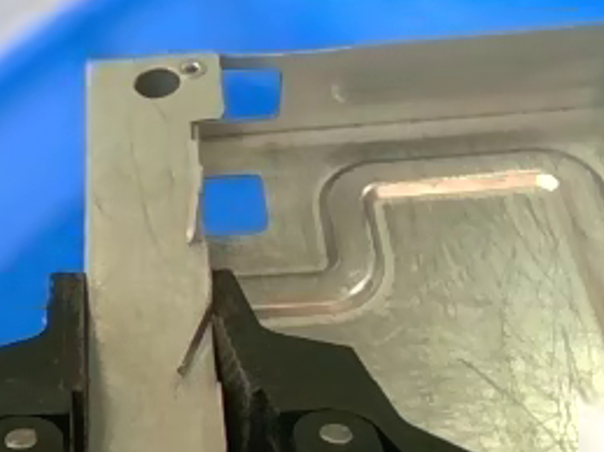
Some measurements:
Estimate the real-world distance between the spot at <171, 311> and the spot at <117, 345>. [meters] 0.011 m.
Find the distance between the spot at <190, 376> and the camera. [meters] 0.156 m.
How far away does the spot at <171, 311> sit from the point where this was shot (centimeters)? 16.3 cm.
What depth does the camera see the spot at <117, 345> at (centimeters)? 15.9 cm.
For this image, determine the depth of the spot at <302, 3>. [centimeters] 46.7 cm.
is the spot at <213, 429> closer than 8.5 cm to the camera Nope.
